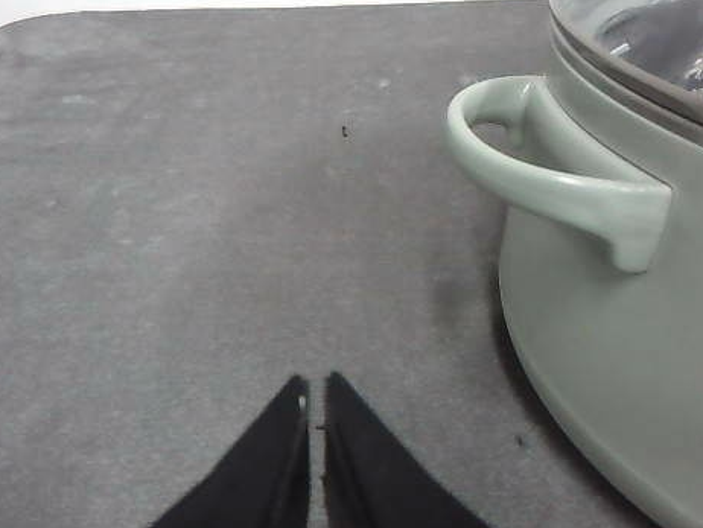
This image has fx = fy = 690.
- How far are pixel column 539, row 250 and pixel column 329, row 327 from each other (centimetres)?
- about 11.5cm
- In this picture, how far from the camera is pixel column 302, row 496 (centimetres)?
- about 10.4cm
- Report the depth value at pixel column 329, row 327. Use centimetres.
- about 31.3cm
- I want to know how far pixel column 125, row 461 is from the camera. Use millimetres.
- about 259mm
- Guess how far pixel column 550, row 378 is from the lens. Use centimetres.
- about 24.2cm
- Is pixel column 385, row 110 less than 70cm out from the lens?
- yes
